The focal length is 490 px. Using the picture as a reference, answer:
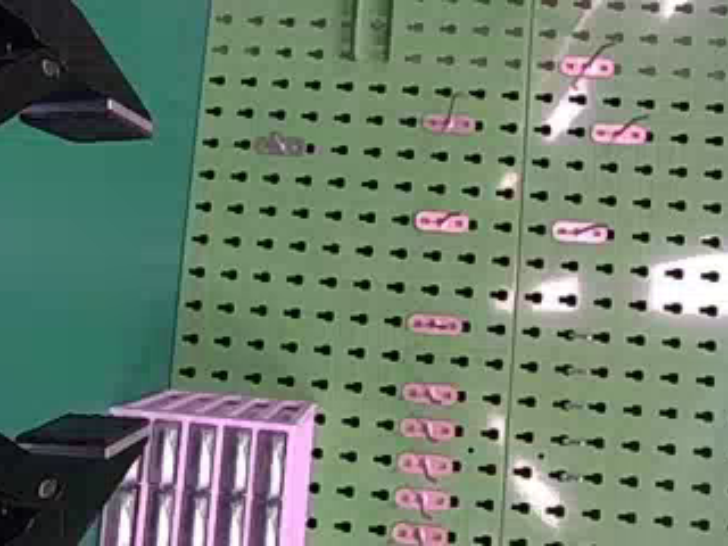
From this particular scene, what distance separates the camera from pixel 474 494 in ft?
2.264

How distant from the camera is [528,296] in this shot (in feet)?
2.349

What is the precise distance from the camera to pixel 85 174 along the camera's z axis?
49.8 cm

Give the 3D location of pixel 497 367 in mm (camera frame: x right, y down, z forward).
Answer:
(198, 140, 726)

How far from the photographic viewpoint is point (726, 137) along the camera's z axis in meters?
0.707

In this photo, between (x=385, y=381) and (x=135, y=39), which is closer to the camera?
(x=135, y=39)

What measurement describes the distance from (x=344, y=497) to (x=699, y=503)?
496mm

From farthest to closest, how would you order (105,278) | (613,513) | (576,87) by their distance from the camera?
(576,87) > (613,513) > (105,278)

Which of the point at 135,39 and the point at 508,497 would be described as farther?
the point at 508,497

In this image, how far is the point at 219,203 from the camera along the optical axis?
74.0cm

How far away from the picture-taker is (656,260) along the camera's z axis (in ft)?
2.295

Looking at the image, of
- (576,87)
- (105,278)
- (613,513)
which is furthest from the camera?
(576,87)

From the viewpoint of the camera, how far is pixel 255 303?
28.58 inches

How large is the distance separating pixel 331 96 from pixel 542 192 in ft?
1.139

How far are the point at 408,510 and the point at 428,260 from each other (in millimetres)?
363

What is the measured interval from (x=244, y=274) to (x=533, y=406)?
1.520 feet

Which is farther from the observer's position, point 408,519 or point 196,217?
point 196,217

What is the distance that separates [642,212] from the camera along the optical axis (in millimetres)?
706

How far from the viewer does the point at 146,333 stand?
647 millimetres

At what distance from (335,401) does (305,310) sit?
0.139 m

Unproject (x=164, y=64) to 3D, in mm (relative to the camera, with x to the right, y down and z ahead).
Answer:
(-259, -272, 641)

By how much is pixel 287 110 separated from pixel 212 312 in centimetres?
32.5

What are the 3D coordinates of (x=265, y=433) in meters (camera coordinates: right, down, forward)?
(-0.114, 0.186, 0.569)
